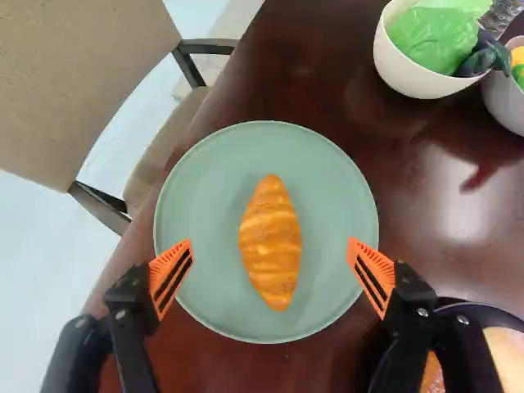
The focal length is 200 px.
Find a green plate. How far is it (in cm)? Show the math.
Pixel: (332, 180)
Edge pixels: (153, 229), (377, 235)
Size in pixels = sqrt((377 - 153)^2 + (235 - 229)^2) = 224 px
True size ≈ 25.8 cm
Distance from the camera = focal length * true size / size in pixels = 200 * 25.8 / 224 = 23.0 cm
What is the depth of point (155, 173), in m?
0.57
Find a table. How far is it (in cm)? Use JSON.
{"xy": [315, 57], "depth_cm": 32.3}
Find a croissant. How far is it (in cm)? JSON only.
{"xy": [270, 241], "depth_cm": 19.1}
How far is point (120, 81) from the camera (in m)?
0.46
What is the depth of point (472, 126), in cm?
29.6
